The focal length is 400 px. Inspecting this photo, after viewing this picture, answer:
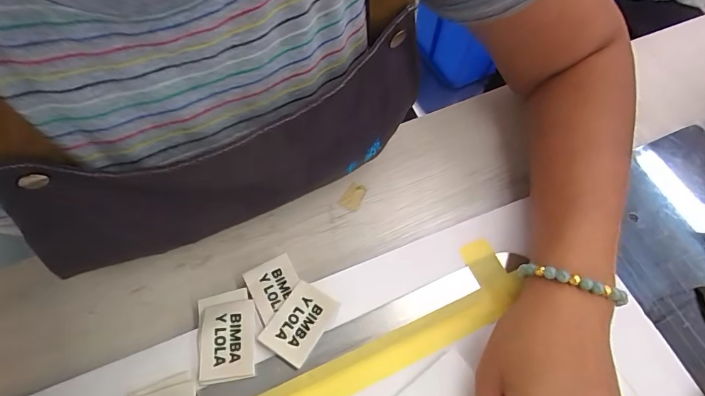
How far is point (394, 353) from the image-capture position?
10.75 inches

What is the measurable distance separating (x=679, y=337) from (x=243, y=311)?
31.0 centimetres

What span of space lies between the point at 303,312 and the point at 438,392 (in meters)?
0.101

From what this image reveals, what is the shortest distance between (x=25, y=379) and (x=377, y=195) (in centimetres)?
28.3

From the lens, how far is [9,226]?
0.221 metres

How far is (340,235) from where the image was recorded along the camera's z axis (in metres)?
0.328

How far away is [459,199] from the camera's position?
0.334m

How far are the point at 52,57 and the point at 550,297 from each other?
0.286 m

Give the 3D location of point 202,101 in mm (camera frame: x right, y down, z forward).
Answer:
(-82, -53, 219)

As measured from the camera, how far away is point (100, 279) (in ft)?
1.001

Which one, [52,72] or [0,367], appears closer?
[52,72]

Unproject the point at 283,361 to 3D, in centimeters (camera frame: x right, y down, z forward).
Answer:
(-4.5, 10.8, 26.1)

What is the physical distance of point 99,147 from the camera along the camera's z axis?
0.208 metres

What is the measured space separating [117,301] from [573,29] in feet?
1.277

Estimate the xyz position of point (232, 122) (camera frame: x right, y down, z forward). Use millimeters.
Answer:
(-70, -44, 233)

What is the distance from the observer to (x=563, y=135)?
287 millimetres

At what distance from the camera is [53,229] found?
21.7 centimetres

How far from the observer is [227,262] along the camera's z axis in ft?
1.016

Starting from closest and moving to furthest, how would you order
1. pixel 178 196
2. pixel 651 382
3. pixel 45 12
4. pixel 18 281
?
pixel 45 12
pixel 178 196
pixel 651 382
pixel 18 281

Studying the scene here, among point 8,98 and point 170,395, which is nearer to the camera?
point 8,98

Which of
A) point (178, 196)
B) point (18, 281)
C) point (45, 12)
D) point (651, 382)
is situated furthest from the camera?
point (18, 281)

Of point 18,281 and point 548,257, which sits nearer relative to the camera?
point 548,257

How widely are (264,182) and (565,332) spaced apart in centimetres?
19.9
